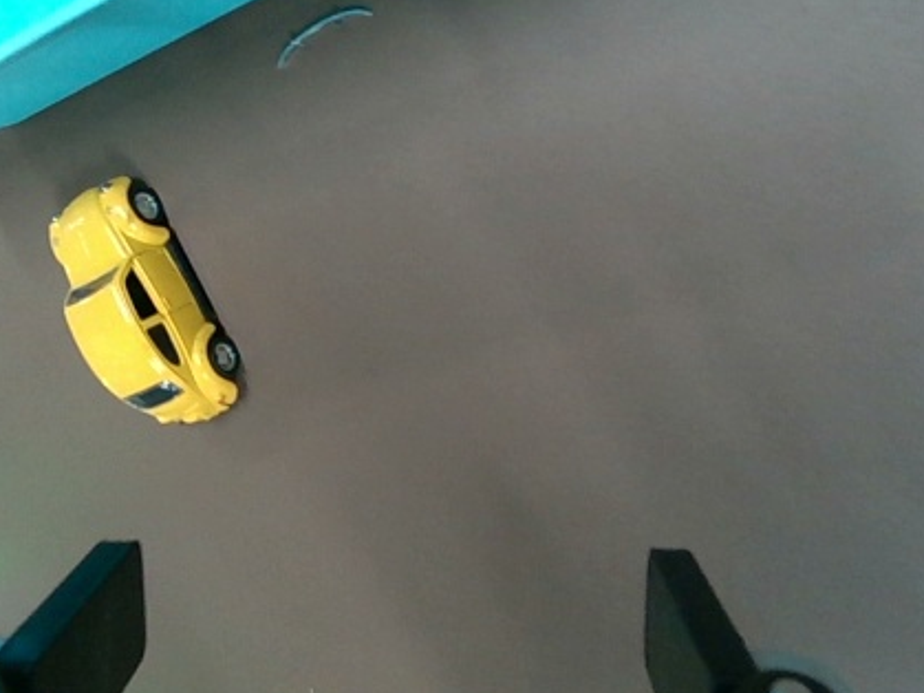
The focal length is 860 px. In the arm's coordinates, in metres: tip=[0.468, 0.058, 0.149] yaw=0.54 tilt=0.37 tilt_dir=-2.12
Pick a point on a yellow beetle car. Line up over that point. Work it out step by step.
Yellow beetle car: pixel (142, 318)
Going straight down, the gripper lands at: (561, 338)
Gap right in the picture ≈ -0.161 m
Gap up in the picture ≈ 0.002 m
Picture right, in the arm's axes = (cos(yaw), sin(yaw)) = (cos(0.54), sin(0.54)) = (0.858, 0.514)
Picture up, in the arm's axes = (-sin(yaw), cos(yaw)) = (-0.514, 0.858)
Move = gap right × picture right + gap up × picture up = -0.161 × (0.858, 0.514) + 0.002 × (-0.514, 0.858) = (-0.139, -0.081) m
Target = tip + move = (0.468, 0.058) + (-0.139, -0.081) = (0.329, -0.023) m
Length of the move = √((-0.139)² + (-0.081)²) = 0.161 m
Lined up to begin with (within 0.02 m)? 0.161 ≥ 0.02, so no
